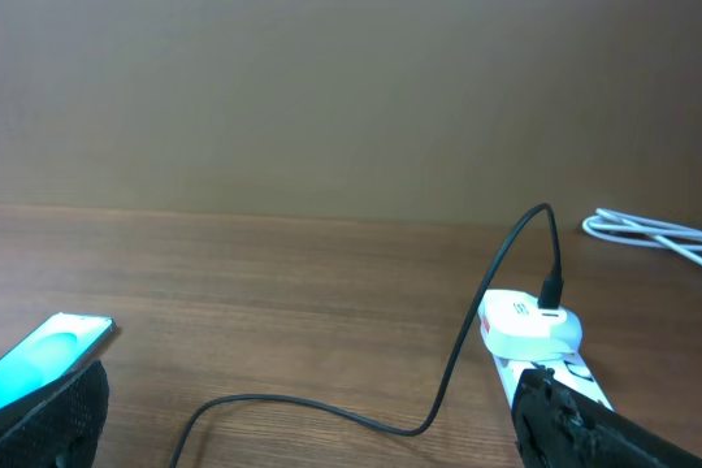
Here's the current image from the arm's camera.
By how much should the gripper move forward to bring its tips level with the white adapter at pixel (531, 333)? 19.0 centimetres.
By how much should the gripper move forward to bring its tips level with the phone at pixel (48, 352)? 21.4 centimetres.
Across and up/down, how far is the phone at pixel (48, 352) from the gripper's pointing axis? 23.0 centimetres to the left, then 17.5 centimetres down.
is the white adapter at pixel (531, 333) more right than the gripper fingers Yes.
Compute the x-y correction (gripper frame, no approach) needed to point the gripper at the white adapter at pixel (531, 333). 16.7 centimetres to the right, then 13.3 centimetres down.
